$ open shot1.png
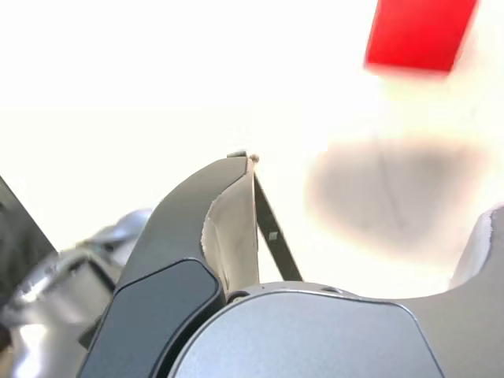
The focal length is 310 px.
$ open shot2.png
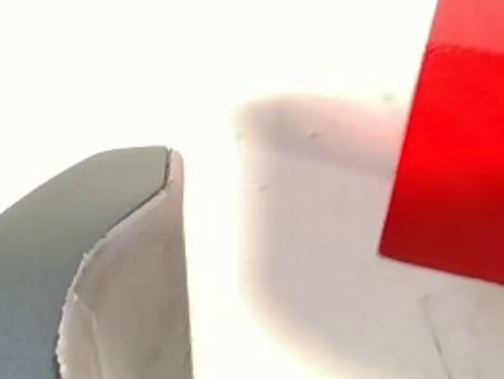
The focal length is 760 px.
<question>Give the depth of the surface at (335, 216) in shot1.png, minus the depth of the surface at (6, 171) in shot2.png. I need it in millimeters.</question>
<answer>42</answer>
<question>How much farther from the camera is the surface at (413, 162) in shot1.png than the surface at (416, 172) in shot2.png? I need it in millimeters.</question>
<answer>80</answer>
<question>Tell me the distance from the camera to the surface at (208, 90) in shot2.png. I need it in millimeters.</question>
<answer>176</answer>
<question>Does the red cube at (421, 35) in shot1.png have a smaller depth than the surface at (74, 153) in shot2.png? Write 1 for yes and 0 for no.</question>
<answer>1</answer>
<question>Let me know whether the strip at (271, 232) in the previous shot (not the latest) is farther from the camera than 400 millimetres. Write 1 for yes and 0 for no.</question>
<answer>0</answer>
